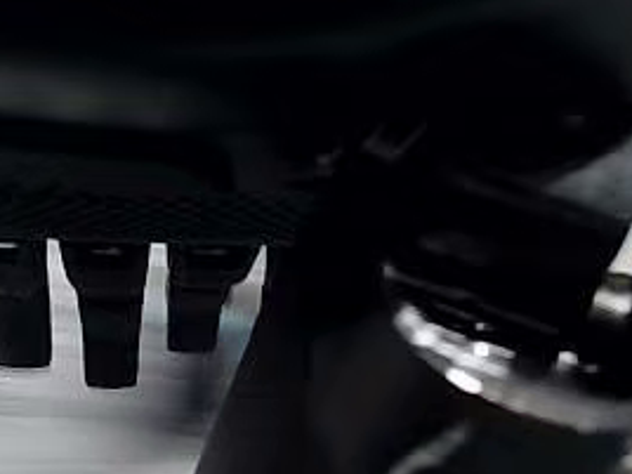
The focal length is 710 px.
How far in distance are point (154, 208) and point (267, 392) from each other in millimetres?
26

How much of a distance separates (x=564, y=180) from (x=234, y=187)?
0.103 feet

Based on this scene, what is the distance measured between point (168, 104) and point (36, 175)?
0.017m

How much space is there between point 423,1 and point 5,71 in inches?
1.31

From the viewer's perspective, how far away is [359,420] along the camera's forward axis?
0.076 meters

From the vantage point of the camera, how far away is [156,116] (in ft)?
0.209

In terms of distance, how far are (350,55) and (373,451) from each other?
0.040 m

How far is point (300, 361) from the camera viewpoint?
0.263ft

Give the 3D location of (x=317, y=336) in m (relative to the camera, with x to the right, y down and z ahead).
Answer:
(0.000, 0.011, 0.078)

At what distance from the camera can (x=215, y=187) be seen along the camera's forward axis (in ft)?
0.242

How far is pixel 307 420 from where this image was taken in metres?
0.079

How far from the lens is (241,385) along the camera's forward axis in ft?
0.290

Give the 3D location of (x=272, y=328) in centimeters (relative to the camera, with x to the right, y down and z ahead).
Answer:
(-0.5, 1.1, 8.5)

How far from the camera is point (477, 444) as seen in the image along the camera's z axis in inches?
2.88

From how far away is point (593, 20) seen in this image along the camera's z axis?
65 millimetres

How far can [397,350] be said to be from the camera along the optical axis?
0.073m

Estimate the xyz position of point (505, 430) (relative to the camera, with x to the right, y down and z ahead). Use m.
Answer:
(0.019, 0.019, 0.072)
